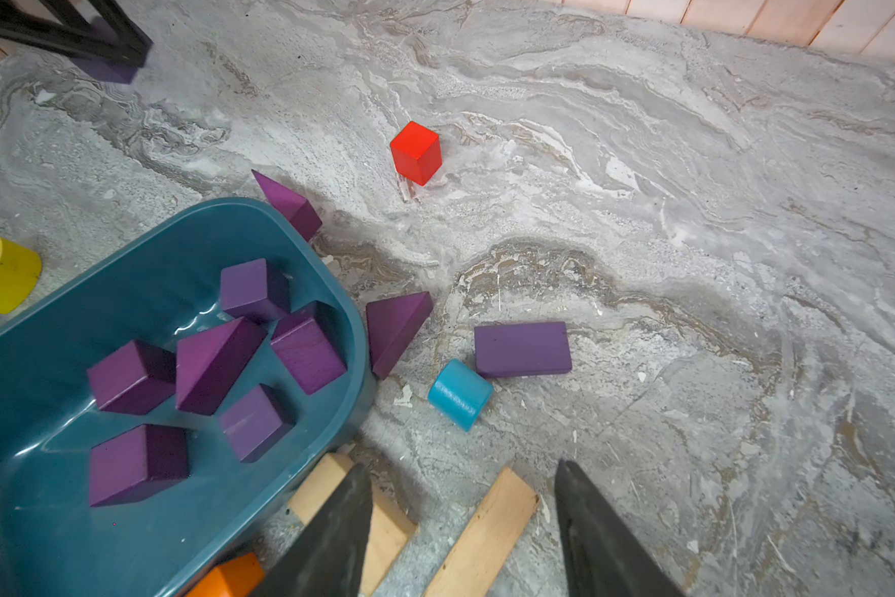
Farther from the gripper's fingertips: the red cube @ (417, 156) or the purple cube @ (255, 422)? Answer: The red cube
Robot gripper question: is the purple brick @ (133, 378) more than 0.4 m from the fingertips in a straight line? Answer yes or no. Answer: No
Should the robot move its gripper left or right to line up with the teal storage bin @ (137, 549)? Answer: Left
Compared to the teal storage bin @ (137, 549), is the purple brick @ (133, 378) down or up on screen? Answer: Up
